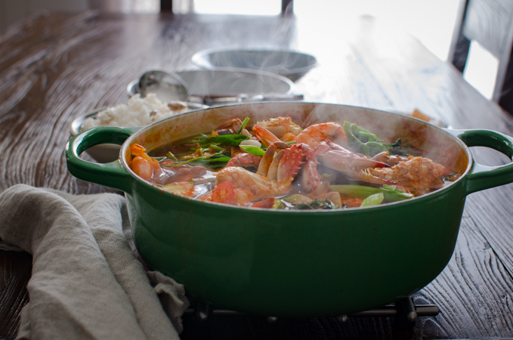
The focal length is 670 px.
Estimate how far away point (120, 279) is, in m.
0.460
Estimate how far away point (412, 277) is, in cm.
43.8
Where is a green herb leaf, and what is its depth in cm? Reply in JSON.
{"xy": [372, 190], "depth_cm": 48.4}
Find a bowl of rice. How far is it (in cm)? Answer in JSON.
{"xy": [127, 119], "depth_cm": 70.4}
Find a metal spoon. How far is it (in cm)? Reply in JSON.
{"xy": [181, 91], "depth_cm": 89.2}
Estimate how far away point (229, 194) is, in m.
0.469
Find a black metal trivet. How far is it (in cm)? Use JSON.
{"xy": [394, 310], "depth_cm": 46.3}
